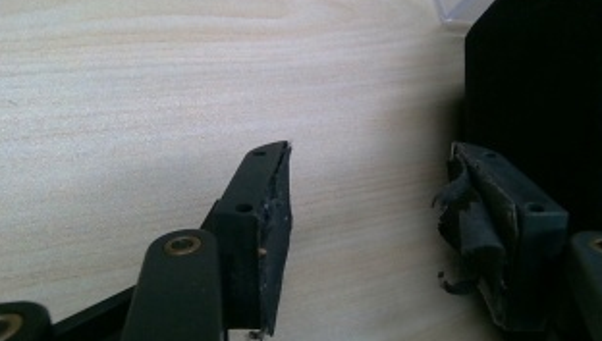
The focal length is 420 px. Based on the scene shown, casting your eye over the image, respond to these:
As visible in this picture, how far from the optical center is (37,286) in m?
0.11

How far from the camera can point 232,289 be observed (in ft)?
0.26

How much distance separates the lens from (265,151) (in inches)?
3.88

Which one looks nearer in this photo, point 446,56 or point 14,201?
point 14,201

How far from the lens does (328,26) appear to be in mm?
171

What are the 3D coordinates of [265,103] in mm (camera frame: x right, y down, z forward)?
(-12, -24, 150)

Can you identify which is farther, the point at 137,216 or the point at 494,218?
the point at 137,216

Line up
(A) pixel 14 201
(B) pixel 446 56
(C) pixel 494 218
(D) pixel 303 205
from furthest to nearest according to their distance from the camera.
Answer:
(B) pixel 446 56, (D) pixel 303 205, (A) pixel 14 201, (C) pixel 494 218

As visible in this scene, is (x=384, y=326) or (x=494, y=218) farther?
(x=384, y=326)

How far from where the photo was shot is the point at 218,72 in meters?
0.15

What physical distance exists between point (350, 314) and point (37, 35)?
130mm

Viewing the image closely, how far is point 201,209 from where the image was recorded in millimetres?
132

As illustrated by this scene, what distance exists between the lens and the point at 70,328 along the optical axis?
0.07 meters

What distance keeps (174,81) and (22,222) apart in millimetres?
59

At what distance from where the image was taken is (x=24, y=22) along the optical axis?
0.13 meters

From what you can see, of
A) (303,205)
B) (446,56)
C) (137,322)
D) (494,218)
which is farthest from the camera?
(446,56)

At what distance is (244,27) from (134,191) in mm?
72

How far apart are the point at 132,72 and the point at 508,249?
0.398 ft

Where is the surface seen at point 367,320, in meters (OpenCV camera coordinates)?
(0.022, 0.049, 0.137)

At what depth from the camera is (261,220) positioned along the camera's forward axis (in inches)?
3.05

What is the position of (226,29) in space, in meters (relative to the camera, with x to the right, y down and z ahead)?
(-0.027, -0.052, 0.154)

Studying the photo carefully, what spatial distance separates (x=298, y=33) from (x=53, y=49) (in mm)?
83
